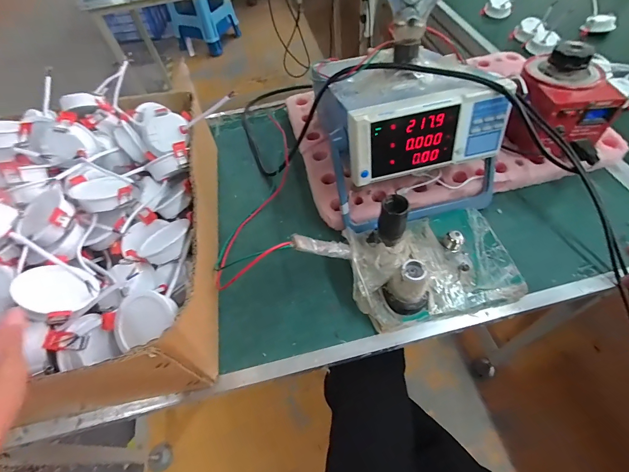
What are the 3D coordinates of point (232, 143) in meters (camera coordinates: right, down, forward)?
(-0.176, -0.198, 0.688)

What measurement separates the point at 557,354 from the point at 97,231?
4.621ft

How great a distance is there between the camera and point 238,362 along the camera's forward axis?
414 mm

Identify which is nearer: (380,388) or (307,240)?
(307,240)

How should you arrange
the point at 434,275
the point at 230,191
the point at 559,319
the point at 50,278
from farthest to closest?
1. the point at 559,319
2. the point at 230,191
3. the point at 434,275
4. the point at 50,278

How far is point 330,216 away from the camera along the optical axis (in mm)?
510

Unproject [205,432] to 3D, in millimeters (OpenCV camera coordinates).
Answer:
(-348, 632, 1011)

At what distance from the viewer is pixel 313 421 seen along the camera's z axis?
94.5 centimetres

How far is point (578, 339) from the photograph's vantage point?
104.0cm

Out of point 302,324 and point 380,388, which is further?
point 380,388

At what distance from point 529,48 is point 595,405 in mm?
1179

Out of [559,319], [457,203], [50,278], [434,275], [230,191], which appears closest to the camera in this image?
[50,278]

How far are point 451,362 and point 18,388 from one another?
1.111m

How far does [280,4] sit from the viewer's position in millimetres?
1316

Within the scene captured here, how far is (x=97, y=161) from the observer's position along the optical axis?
475 mm

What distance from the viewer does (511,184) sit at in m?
0.528

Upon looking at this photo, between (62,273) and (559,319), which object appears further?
(559,319)

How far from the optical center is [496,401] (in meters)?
1.278

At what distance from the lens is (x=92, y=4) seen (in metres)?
1.430

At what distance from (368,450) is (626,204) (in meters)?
0.570

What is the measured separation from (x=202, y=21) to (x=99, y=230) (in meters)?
2.521

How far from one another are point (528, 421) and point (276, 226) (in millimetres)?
1348

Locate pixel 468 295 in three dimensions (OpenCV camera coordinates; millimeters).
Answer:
(206, 80, 418)
